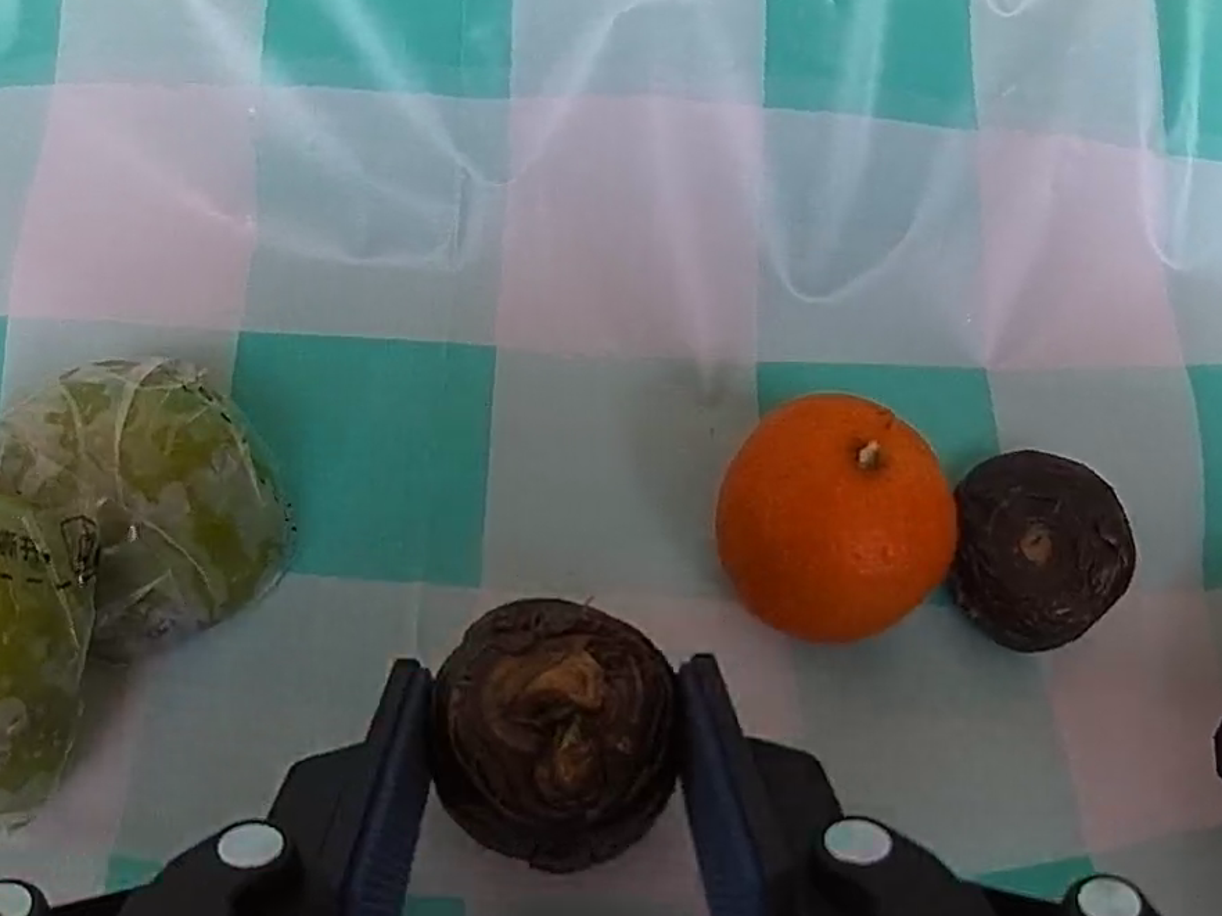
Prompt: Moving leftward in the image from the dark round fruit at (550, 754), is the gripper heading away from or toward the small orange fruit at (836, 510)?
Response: away from

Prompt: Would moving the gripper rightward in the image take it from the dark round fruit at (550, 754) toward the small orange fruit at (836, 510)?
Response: yes

